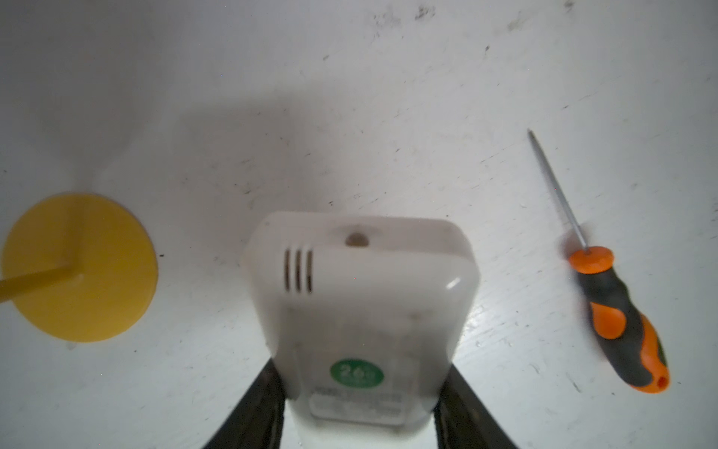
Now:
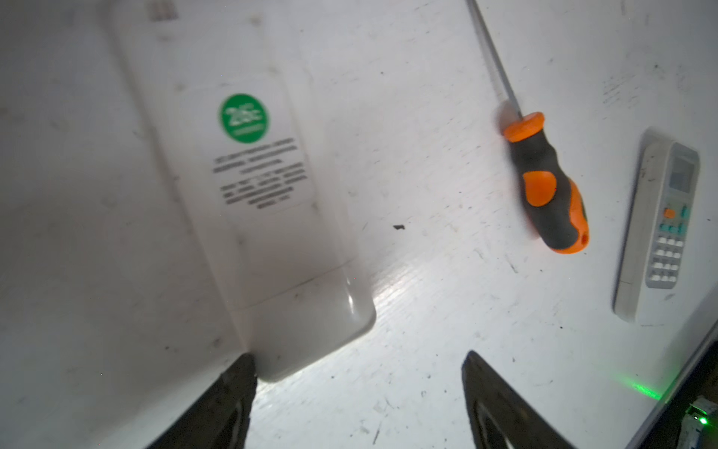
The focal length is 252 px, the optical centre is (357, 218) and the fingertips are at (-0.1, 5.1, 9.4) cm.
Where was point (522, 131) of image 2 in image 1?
[588, 268]
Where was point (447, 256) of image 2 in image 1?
[500, 367]
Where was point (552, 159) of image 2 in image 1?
[622, 296]
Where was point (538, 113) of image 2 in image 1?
[607, 251]
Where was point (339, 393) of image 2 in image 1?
out of view
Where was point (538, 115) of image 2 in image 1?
[607, 253]
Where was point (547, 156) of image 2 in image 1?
[617, 292]
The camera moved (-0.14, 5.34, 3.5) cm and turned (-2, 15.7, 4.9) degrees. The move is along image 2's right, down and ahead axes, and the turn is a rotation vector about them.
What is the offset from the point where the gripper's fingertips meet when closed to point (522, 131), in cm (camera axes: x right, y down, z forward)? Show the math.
In image 1: (588, 268)
Lens distortion: small, but non-square pixels can throw off triangulation
Depth ≈ 13.3 cm
Right of the camera ≈ 8.7 cm
Down from the camera ≈ -4.3 cm
From the fingertips = (right, down, depth) − fingertips = (8.7, -4.3, 13.3) − (-0.1, 5.1, 9.4) = (8.8, -9.4, 3.9) cm
Between the fingers? no
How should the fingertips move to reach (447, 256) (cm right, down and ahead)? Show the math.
In image 1: (500, 367)
Lens distortion: small, but non-square pixels can throw off triangulation
Depth ≈ 13.9 cm
Right of the camera ≈ 5.0 cm
Down from the camera ≈ 1.9 cm
From the fingertips = (right, down, depth) − fingertips = (5.0, 1.9, 13.9) − (-0.1, 5.1, 9.4) = (5.1, -3.2, 4.5) cm
Between the fingers? no
